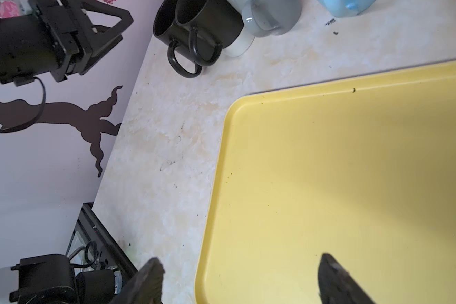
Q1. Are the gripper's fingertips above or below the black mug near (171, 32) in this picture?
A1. Below

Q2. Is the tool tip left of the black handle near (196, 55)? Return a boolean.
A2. False

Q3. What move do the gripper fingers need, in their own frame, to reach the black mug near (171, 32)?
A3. 11.0 cm to the left, 6.3 cm up and 32.6 cm forward

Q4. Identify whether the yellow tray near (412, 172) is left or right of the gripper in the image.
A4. Right

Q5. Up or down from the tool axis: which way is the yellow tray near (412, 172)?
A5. Down

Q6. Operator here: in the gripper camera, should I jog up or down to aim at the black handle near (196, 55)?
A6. Up

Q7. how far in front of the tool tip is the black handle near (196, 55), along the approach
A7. 28.5 cm

